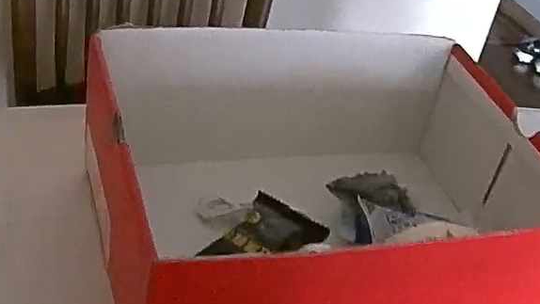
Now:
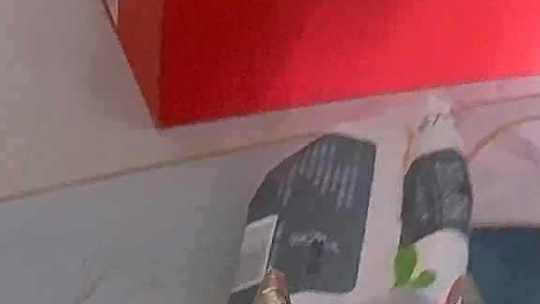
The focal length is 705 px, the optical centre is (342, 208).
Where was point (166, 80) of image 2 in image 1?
out of view
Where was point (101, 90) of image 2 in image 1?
out of view
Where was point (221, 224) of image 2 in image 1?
out of view
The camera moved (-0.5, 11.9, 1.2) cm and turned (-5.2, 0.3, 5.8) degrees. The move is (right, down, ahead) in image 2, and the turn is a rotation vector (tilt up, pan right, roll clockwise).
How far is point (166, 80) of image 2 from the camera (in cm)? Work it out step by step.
In image 1: out of view, so can't triangulate
Estimated depth ≈ 32.4 cm
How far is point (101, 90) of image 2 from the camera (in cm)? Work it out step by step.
In image 1: out of view, so can't triangulate
Estimated depth ≈ 35.9 cm
